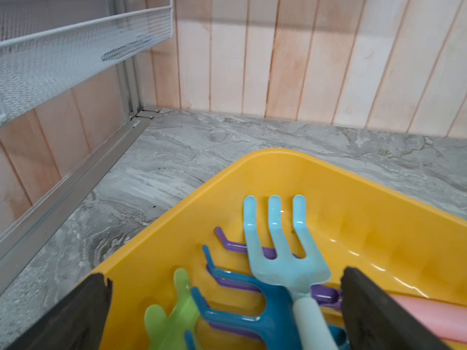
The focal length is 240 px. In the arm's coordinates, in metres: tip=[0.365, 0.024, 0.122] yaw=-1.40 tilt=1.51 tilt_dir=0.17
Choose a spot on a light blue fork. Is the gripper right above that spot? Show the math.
Light blue fork: pixel (281, 259)
Where the gripper would land: below the picture
Gap right in the picture ~ 0.051 m
Gap up in the picture ~ 0.077 m
Picture right, in the arm's axes = (cos(yaw), sin(yaw)) = (cos(-1.40), sin(-1.40)) = (0.170, -0.985)
Picture up, in the arm's axes = (-sin(yaw), cos(yaw)) = (0.985, 0.170)
Move = gap right * picture right + gap up * picture up = 0.051 * (0.170, -0.985) + 0.077 * (0.985, 0.170) = (0.085, -0.037) m
Target = tip + move = (0.365, 0.024) + (0.085, -0.037) = (0.450, -0.013) m
Distance to move = sqrt(0.085**2 + (-0.037)**2) = 0.093 m
Lined up (within 0.02 m)? 0.093 >= 0.02, so no
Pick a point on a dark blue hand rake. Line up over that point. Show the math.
Dark blue hand rake: pixel (243, 315)
Where the gripper would land: below the picture
Gap right in the picture ~ 0.016 m
Gap up in the picture ~ 0.039 m
Picture right, in the arm's axes = (cos(yaw), sin(yaw)) = (cos(-1.40), sin(-1.40)) = (0.170, -0.985)
Picture up, in the arm's axes = (-sin(yaw), cos(yaw)) = (0.985, 0.170)
Move = gap right * picture right + gap up * picture up = 0.016 * (0.170, -0.985) + 0.039 * (0.985, 0.170) = (0.041, -0.009) m
Target = tip + move = (0.365, 0.024) + (0.041, -0.009) = (0.406, 0.015) m
Distance to move = sqrt(0.041**2 + (-0.009)**2) = 0.042 m
Lined up to begin with (within 0.02 m)? 0.042 >= 0.02, so no
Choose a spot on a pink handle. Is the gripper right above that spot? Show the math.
Pink handle: pixel (445, 324)
Where the gripper would land: below the picture
Gap right in the picture ~ 0.154 m
Gap up in the picture ~ 0.028 m
Picture right, in the arm's axes = (cos(yaw), sin(yaw)) = (cos(-1.40), sin(-1.40)) = (0.170, -0.985)
Picture up, in the arm's axes = (-sin(yaw), cos(yaw)) = (0.985, 0.170)
Move = gap right * picture right + gap up * picture up = 0.154 * (0.170, -0.985) + 0.028 * (0.985, 0.170) = (0.054, -0.147) m
Target = tip + move = (0.365, 0.024) + (0.054, -0.147) = (0.419, -0.123) m
Distance to move = sqrt(0.054**2 + (-0.147)**2) = 0.157 m
Lined up (within 0.02 m)? 0.157 >= 0.02, so no
